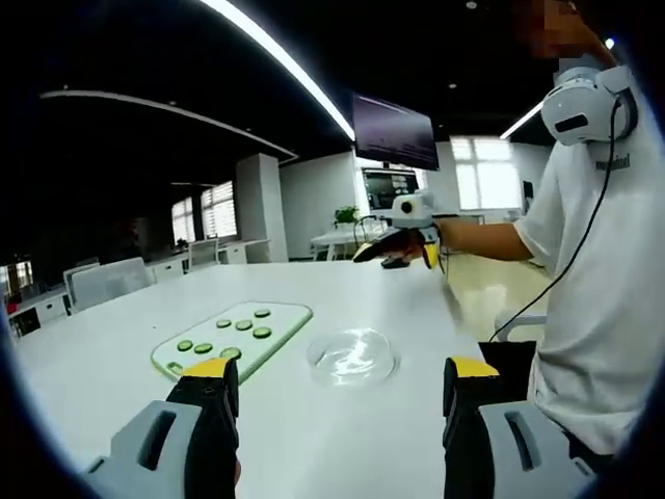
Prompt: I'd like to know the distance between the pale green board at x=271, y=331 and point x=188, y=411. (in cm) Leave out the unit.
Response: 29

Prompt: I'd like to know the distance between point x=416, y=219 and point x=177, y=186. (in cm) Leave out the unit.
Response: 538

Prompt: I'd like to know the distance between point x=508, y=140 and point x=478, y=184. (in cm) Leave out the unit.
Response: 146

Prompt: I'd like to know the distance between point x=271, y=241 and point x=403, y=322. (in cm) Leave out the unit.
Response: 432

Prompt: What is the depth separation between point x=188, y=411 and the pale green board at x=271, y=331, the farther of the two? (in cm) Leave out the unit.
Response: 28

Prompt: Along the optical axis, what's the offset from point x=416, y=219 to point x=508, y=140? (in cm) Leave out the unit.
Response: 299

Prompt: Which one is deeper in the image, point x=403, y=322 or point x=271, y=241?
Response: point x=271, y=241

